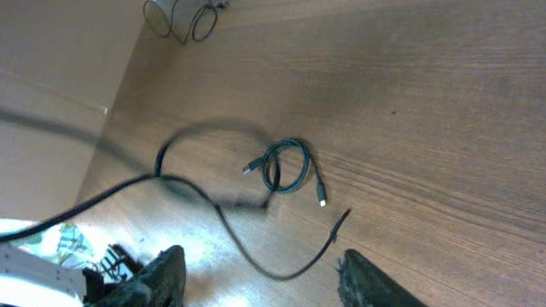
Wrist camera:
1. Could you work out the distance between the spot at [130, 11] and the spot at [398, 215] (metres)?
1.030
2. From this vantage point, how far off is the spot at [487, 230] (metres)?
0.303
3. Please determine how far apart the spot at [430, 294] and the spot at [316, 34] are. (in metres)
0.422
